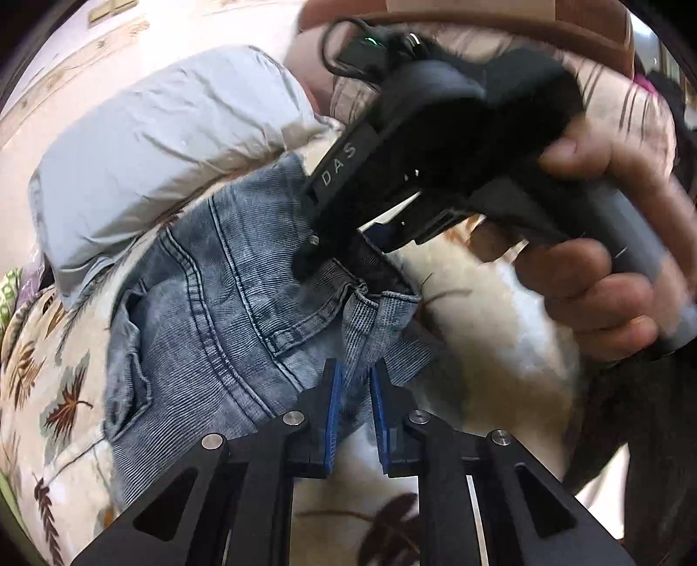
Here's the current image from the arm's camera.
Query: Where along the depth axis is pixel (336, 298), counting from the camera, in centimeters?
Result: 14.1 cm
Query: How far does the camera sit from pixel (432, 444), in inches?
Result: 2.5 in
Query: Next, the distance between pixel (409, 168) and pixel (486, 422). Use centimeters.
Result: 14.9 cm
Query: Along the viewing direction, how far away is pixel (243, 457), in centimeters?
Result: 6.2 cm
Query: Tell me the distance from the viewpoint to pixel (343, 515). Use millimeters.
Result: 114 mm
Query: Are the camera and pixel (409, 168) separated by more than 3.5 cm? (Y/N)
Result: Y
